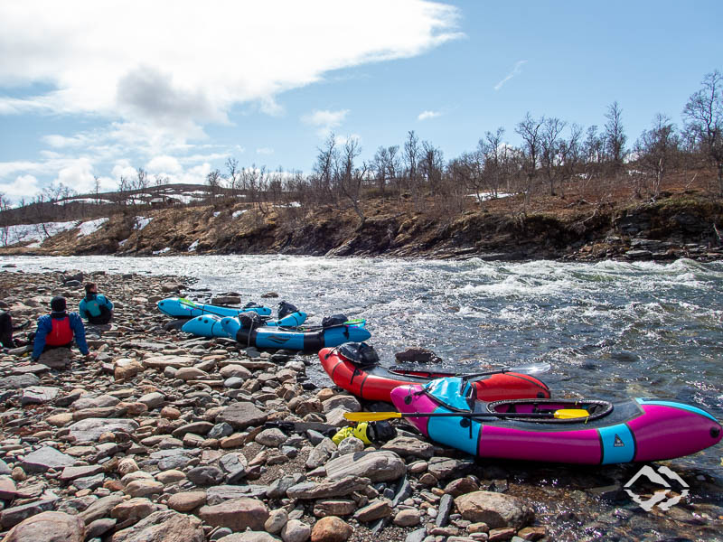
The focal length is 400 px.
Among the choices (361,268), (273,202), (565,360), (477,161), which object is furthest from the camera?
(273,202)

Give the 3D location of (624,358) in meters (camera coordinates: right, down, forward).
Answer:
(4.45, 1.48, 6.83)

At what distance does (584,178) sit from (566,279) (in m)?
32.1

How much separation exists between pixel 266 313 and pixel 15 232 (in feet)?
286

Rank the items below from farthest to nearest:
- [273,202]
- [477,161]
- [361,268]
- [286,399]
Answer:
[273,202]
[477,161]
[361,268]
[286,399]

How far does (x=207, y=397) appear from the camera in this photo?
5.05 meters

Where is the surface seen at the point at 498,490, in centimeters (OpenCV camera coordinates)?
(122, 196, 360)

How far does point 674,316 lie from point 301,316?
28.3 feet

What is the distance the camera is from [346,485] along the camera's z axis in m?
3.19

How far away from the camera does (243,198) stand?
242ft

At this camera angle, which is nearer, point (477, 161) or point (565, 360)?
point (565, 360)

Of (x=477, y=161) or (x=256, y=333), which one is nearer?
(x=256, y=333)

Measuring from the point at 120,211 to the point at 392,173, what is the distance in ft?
146

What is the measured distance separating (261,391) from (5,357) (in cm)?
404

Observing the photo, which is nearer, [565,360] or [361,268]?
[565,360]

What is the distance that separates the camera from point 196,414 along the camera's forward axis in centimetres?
469

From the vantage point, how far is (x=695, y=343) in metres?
7.33

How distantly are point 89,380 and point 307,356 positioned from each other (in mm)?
3572

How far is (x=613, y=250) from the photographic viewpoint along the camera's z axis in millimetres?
22141

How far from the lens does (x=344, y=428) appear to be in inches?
172

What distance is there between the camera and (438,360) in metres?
7.11

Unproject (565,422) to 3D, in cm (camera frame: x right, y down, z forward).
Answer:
(203, 151, 401)

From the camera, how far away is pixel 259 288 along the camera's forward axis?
53.4 ft
